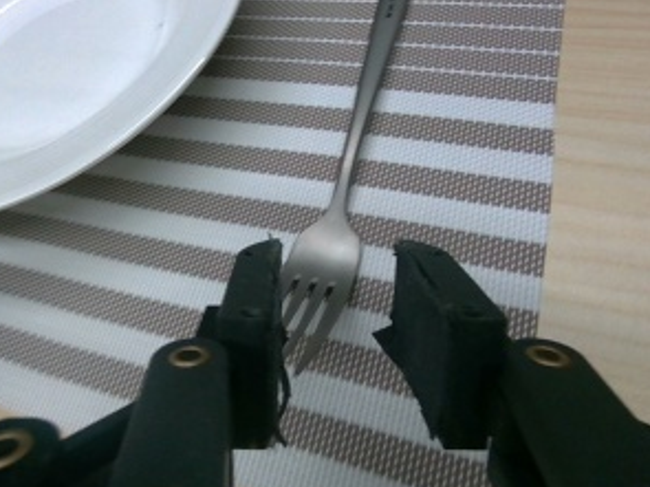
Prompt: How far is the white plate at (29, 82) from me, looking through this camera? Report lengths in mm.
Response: 214 millimeters.

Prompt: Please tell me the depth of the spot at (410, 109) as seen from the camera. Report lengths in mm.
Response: 186 millimeters.

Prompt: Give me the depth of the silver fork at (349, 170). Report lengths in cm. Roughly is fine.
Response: 17 centimeters.

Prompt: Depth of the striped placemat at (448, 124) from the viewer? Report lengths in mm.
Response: 180 millimeters.

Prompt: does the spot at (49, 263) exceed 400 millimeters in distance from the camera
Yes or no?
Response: No.

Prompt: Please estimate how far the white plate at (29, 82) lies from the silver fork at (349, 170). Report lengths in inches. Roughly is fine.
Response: 6 inches.

